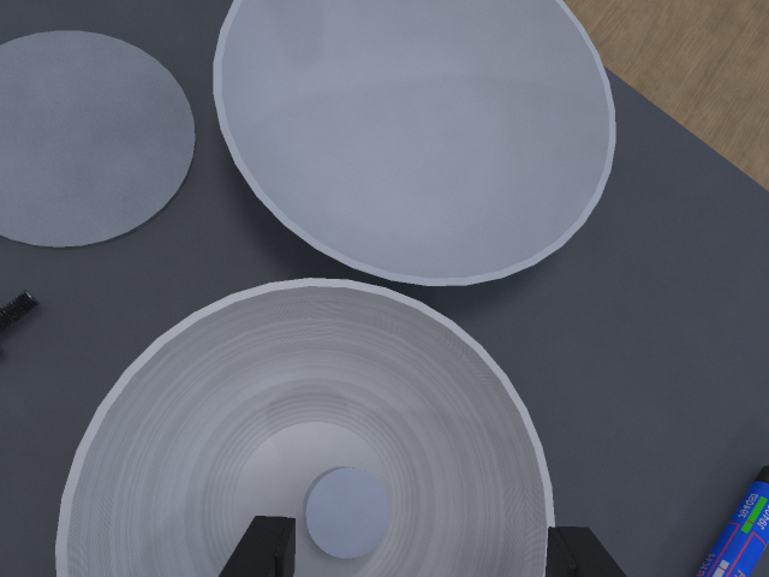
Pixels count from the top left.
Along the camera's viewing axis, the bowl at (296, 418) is 23.8 centimeters out.
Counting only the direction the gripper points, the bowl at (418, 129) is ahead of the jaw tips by 15.1 centimeters.
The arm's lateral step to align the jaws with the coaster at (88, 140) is 13.9 centimeters left.
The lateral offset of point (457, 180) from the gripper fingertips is 2.4 centimeters right.
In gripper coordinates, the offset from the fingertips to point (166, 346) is 8.1 centimeters left, 4.2 centimeters up and 4.6 centimeters forward.
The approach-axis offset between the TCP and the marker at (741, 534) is 9.8 centimeters.
